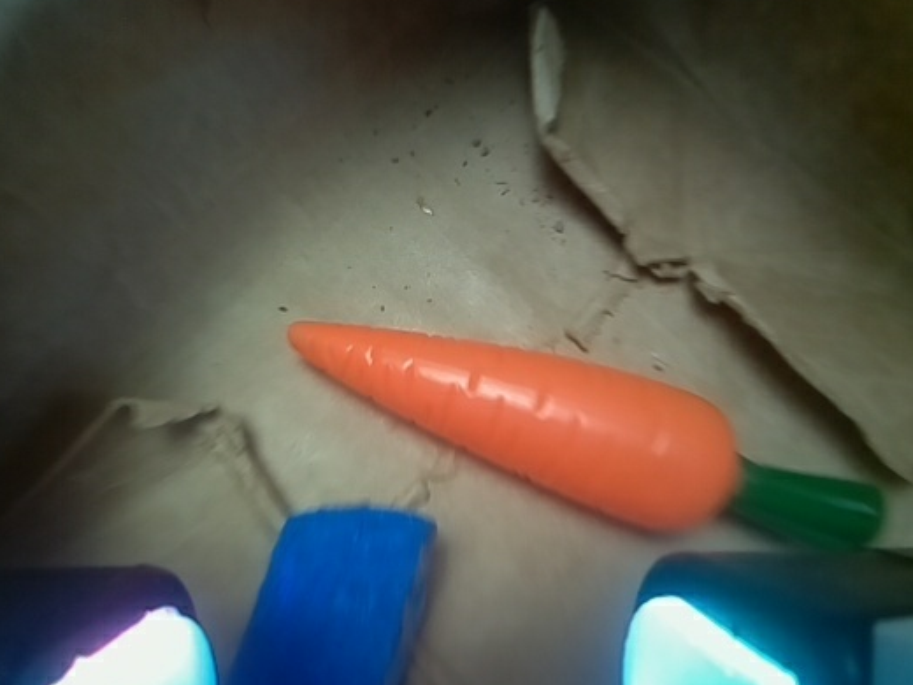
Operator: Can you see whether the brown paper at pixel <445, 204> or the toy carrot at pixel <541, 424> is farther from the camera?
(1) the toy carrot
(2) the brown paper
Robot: 2
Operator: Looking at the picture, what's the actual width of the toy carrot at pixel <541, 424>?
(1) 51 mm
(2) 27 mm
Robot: 2
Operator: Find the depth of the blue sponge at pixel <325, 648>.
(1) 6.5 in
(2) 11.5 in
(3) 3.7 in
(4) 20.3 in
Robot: 3
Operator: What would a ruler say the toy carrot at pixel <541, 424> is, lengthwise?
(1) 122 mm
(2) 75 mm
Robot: 1
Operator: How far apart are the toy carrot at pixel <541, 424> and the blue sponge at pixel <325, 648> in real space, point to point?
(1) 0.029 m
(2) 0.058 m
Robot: 2
